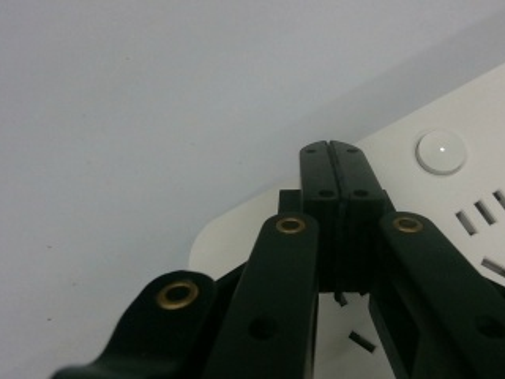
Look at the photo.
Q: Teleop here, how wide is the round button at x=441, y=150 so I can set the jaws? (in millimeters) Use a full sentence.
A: For the round button at x=441, y=150, the width is 15mm.
